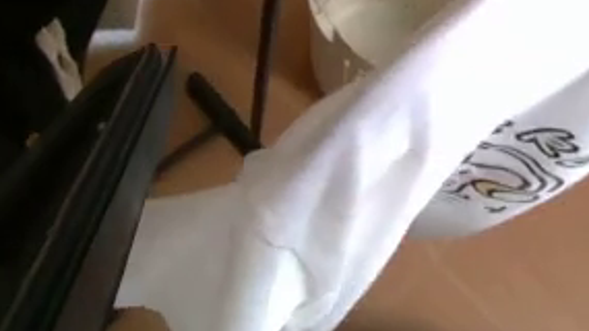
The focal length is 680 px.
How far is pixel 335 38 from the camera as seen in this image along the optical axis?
1134mm

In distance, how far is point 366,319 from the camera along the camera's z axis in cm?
131.4

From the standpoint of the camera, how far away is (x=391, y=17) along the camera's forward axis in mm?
1491

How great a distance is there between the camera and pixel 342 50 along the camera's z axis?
45.23 inches

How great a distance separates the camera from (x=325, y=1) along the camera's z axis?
1.407 m

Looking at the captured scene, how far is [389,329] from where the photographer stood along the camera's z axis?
1316mm

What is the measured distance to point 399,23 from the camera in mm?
1486

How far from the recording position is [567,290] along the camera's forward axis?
1365 millimetres
